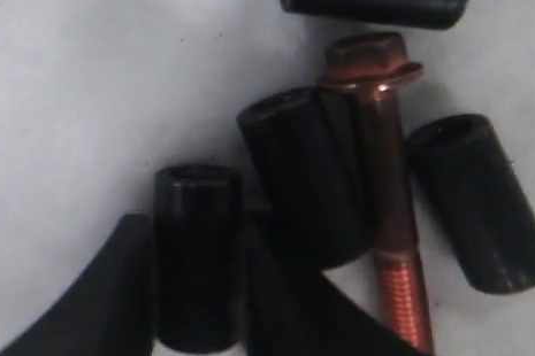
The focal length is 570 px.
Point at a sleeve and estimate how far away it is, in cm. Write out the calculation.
Position in the image: (197, 234)
Edges: (199, 163), (199, 354)
Size in the image = 354 − 163 = 191 px
Actual size ≈ 3.5 cm
Distance = focal length × actual size / size in the image = 570 × 3.5 / 191 = 10.4 cm
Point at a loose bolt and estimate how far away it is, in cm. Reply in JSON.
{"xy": [387, 190], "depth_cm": 11.1}
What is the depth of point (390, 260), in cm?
11.4
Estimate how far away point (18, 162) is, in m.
0.12
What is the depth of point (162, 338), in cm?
10.7
